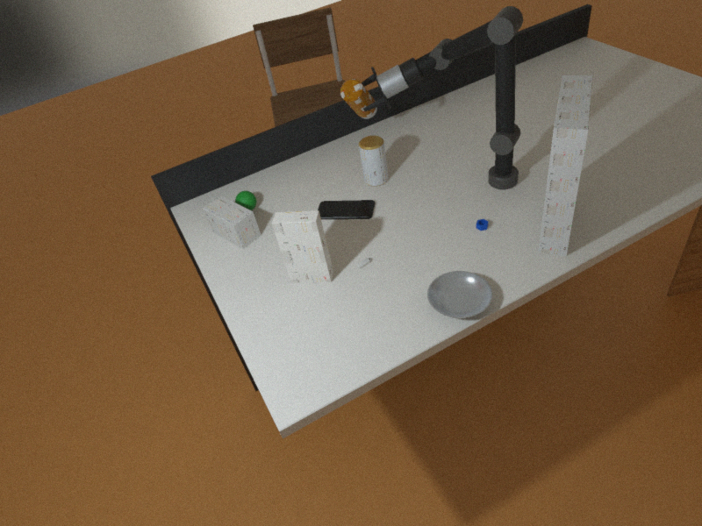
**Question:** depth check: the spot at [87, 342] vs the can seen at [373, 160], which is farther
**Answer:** spot at [87, 342]

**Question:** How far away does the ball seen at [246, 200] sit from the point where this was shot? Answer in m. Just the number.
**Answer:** 1.41

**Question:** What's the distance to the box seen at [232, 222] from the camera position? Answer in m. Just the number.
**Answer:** 1.29

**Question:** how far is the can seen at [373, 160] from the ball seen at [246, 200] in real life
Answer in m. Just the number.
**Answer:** 0.35

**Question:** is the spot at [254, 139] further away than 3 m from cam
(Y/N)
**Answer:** N

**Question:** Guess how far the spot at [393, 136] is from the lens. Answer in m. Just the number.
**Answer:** 1.62

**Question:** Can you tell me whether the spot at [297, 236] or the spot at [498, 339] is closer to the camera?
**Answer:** spot at [297, 236]

